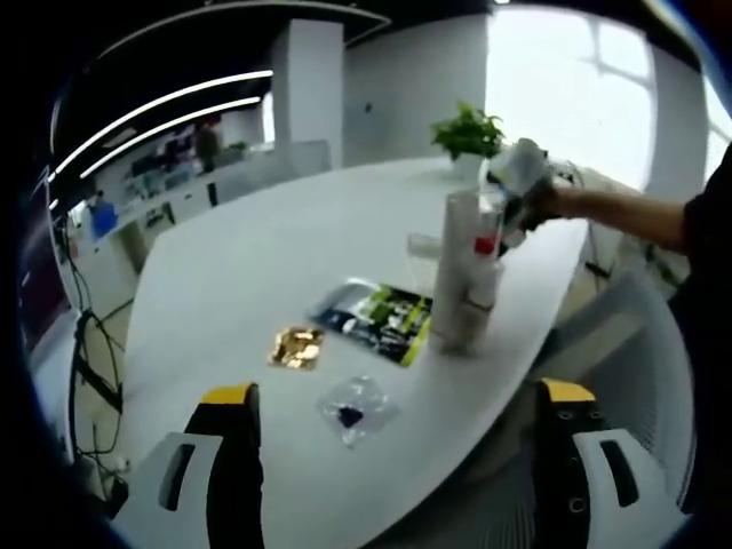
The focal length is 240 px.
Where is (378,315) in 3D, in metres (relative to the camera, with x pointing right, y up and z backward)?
(-0.015, -0.045, -0.326)

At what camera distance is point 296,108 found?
1.941m

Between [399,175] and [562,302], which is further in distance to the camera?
[399,175]

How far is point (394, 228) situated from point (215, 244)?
1.574 ft

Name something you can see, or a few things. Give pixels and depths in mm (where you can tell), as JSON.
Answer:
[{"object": "red-banded bottle", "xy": [490, 267], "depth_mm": 208}, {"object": "potted plant", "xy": [466, 132], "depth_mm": 890}, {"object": "gold sachet", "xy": [299, 347], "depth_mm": 283}, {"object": "tall pale bottle", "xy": [458, 269], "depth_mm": 207}, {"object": "black-and-green sachet", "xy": [378, 321], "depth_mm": 316}, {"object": "mesh chair", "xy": [642, 342]}]

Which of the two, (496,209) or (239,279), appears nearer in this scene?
(496,209)

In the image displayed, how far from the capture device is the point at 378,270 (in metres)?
0.416

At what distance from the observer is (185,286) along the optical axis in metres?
0.381

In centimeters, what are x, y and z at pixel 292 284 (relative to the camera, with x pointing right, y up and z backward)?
(-16.3, -0.4, -38.7)

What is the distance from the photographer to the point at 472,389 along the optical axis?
23.6 cm

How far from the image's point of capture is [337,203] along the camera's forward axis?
28.08 inches

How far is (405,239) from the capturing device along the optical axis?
50.6 cm

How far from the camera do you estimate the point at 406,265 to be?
428mm

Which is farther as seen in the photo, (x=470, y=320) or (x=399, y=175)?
(x=399, y=175)

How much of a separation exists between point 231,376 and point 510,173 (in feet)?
1.398

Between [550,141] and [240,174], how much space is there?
2.457 m

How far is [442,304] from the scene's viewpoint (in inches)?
9.25

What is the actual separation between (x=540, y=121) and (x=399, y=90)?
163.9 cm
